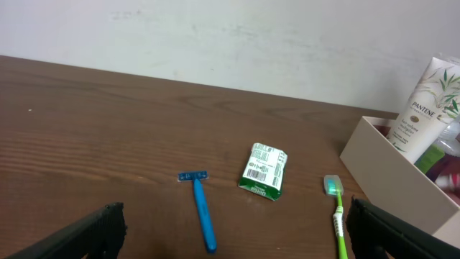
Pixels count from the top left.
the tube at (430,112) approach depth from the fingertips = 0.209 m
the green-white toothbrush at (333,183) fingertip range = 0.307 m
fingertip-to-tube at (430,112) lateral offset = right by 0.257 m
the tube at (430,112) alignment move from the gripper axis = right by 0.257 m, down by 0.040 m
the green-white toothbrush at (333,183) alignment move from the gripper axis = right by 0.155 m, down by 0.158 m
